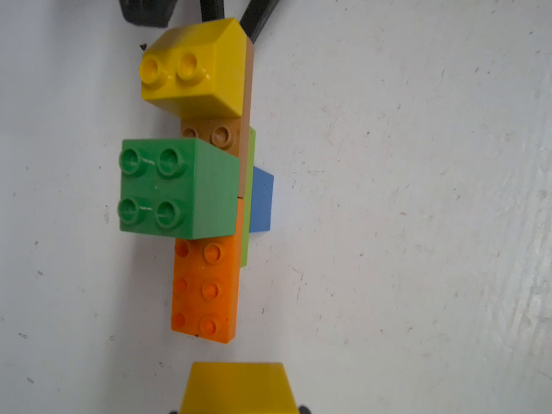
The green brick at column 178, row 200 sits 10.3 centimeters from the camera.
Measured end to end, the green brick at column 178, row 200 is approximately 4.3 centimeters.
